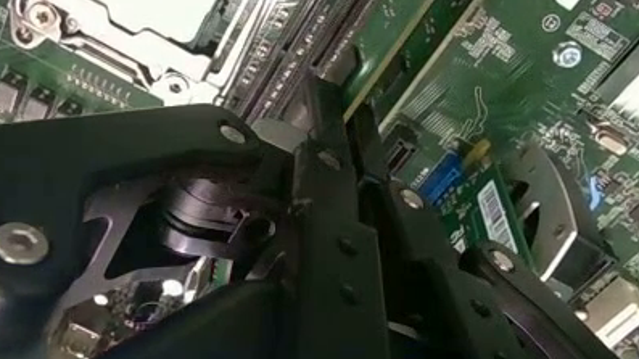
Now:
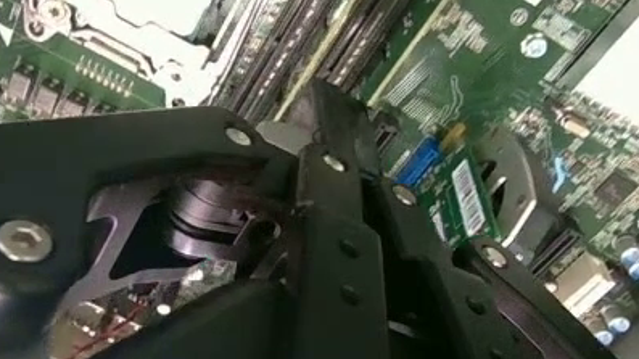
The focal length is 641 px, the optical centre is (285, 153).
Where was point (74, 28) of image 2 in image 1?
[65, 34]
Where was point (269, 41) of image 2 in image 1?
[276, 49]
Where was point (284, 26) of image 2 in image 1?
[292, 33]
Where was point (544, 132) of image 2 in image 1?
[576, 148]
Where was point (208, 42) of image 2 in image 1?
[210, 51]
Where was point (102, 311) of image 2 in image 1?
[97, 336]
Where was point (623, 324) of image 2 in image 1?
out of view
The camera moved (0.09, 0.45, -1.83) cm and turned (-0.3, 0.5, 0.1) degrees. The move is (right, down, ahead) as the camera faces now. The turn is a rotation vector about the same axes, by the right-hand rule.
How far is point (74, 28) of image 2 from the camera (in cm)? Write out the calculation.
Match in image 1: (65, 34)
Lens distortion: small
Without the rotation = (65, 34) rotated by (0.3, -0.5, -0.1) degrees = (58, 31)
Disparity in x = 58 - 74 = -16 px
Pixels from centre = 58 - 285 = -227 px
Depth = (focal length * move right - pixels from centre * move ahead) / disparity = (641 * 0.09 - (-227) * (-1.83)) / (-16) = (57.69 - 415.41) / (-16) = -357.72 / (-16) = 22.4 cm
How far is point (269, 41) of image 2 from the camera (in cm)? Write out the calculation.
Match in image 1: (276, 49)
Lens distortion: small
Without the rotation = (276, 49) rotated by (0.3, -0.5, -0.1) degrees = (270, 46)
Disparity in y = 46 - 41 = 5 px, too small to triangulate
Depth ≈ 21.7 cm
